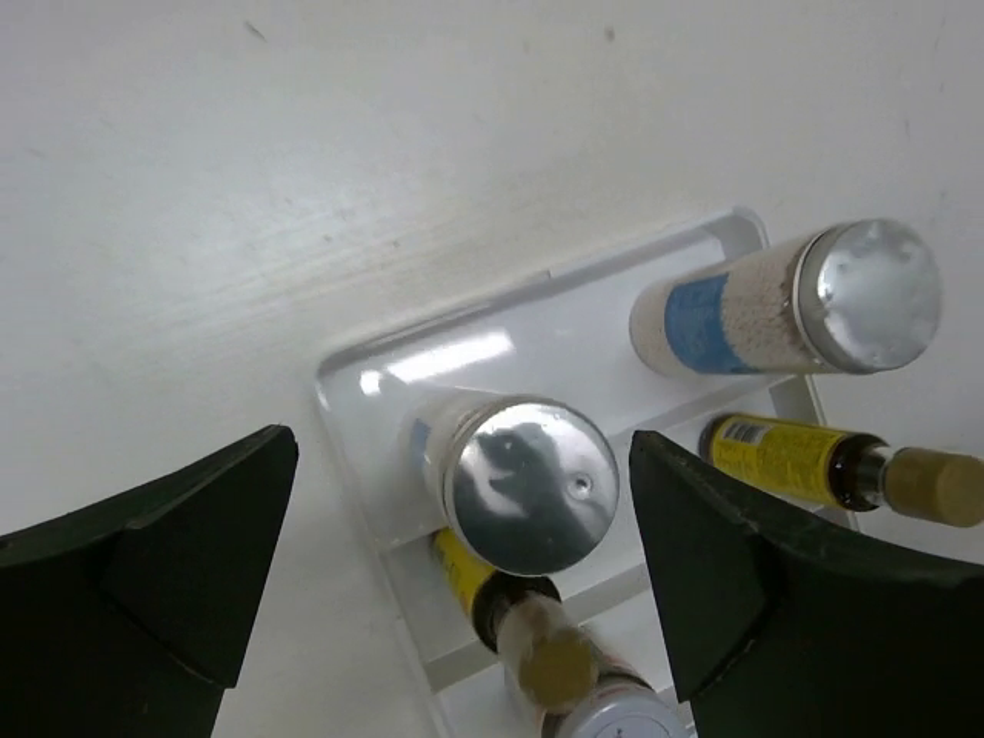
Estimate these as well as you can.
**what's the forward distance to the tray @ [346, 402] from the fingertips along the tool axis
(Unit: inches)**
approx. 4.5 in

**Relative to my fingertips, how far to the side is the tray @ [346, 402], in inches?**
2.7 in left

